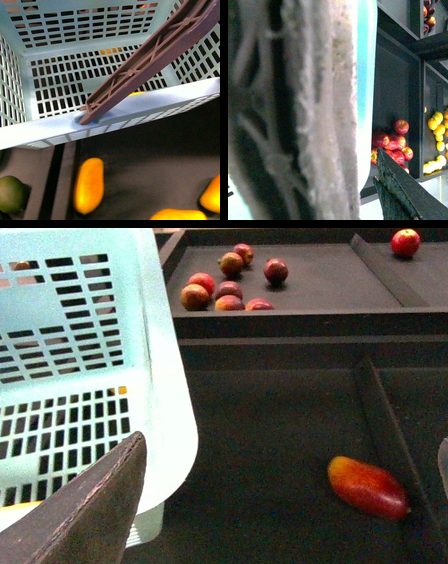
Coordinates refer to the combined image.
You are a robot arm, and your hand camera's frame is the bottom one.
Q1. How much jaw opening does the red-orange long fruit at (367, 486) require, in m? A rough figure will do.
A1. approximately 0.06 meters

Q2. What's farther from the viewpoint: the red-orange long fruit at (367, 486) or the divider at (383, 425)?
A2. the divider

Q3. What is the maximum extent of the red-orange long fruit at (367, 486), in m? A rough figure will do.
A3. approximately 0.11 meters

